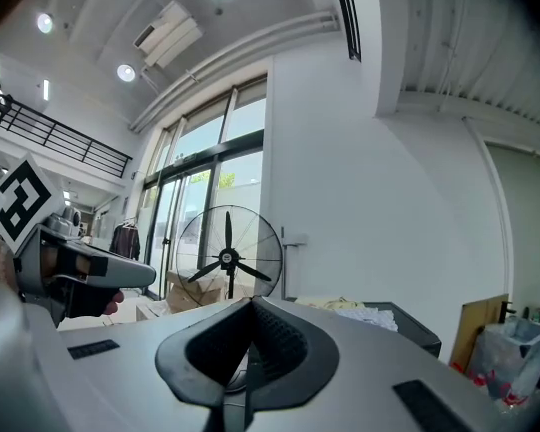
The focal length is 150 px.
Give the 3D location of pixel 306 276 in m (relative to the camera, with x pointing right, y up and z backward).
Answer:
(0.274, -0.444, -1.064)

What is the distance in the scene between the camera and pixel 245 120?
7.273 ft

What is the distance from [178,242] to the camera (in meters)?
2.012

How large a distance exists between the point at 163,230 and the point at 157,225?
278 mm

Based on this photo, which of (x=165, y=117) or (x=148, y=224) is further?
(x=165, y=117)

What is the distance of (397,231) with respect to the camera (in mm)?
909

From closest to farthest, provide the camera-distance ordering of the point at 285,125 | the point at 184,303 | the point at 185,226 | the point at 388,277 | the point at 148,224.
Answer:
1. the point at 388,277
2. the point at 184,303
3. the point at 285,125
4. the point at 185,226
5. the point at 148,224

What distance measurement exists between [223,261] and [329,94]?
6.413ft

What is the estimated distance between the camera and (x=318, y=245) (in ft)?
3.587

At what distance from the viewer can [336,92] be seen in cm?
135.2

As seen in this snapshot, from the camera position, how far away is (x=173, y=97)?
2.664 meters

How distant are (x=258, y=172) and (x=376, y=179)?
1292 millimetres

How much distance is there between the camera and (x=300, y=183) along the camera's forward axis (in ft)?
4.152

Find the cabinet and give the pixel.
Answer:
(408, 330)

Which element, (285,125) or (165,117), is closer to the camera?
(285,125)

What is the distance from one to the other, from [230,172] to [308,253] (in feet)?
5.082

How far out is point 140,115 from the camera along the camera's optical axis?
2.922 metres

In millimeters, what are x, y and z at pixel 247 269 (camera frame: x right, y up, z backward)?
(-152, -368, -993)
